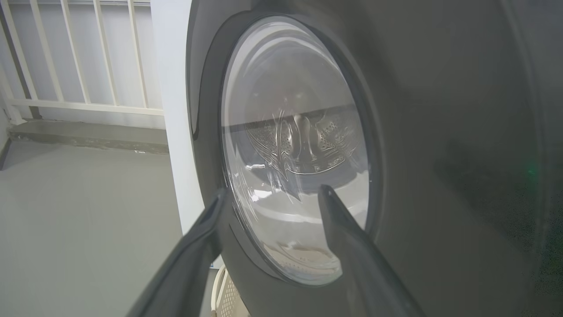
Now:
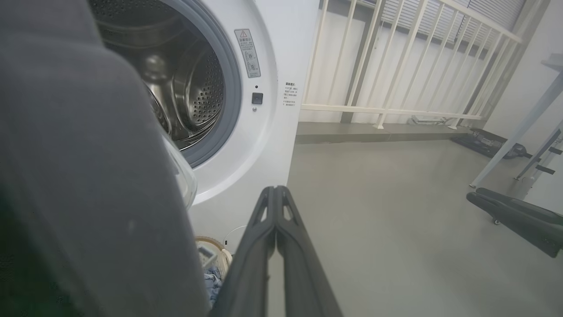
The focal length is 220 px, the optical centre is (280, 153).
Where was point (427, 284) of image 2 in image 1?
out of view
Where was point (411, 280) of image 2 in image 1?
out of view
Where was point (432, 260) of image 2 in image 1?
out of view
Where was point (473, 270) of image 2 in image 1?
out of view
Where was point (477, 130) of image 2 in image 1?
out of view
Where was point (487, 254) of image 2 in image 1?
out of view
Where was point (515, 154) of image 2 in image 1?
out of view
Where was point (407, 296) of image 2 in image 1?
out of view
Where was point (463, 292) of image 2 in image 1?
out of view
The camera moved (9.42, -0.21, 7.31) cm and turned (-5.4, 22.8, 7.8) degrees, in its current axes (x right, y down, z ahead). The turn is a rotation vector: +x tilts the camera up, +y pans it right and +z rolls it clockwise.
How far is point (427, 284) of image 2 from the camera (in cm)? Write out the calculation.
Match in image 1: out of view, so can't triangulate
Depth: about 61.9 cm
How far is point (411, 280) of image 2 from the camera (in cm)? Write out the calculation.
Match in image 1: out of view, so can't triangulate
Depth: about 62.5 cm
